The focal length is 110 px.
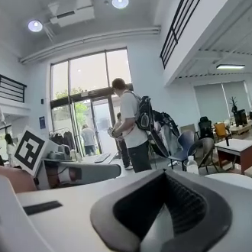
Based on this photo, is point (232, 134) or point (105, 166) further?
point (232, 134)

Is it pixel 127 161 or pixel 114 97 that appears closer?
pixel 127 161

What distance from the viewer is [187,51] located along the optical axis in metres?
1.823

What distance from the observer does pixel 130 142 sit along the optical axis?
1491 millimetres

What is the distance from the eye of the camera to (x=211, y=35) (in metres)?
1.440

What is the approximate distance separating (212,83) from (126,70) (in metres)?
3.677

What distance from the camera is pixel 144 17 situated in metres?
3.428

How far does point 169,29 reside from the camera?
275.5cm

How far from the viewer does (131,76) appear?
4167 mm

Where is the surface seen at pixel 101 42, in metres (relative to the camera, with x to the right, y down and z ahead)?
(-1.161, -3.246, 4.126)

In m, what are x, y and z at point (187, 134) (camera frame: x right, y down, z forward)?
(1.165, 0.178, 2.021)

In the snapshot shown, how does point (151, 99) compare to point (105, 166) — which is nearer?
point (105, 166)

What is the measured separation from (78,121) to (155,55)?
13.015 ft

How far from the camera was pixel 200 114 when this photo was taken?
3853mm

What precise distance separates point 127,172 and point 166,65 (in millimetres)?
3477

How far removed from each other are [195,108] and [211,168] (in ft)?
9.282

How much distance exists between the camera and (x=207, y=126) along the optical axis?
3.553m
